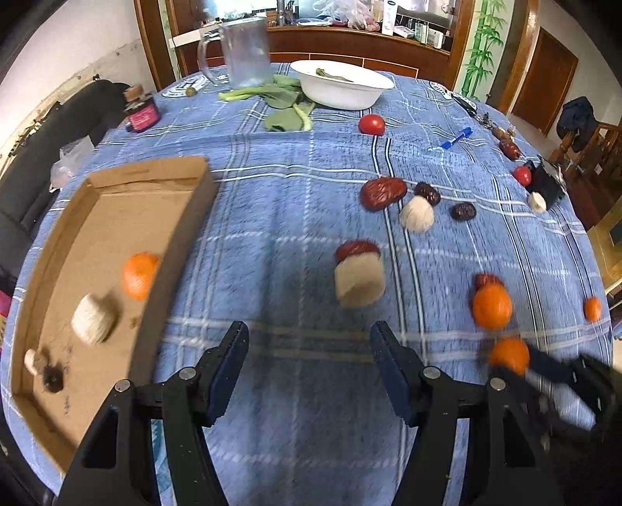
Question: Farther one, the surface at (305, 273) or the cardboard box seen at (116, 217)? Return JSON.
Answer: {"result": "cardboard box seen at (116, 217)"}

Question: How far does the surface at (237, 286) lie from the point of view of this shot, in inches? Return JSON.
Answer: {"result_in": 6.4}

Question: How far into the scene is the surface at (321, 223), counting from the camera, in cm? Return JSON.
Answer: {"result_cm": 19.0}

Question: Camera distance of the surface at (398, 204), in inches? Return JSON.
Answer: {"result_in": 8.0}

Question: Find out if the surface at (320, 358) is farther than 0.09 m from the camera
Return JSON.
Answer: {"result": true}

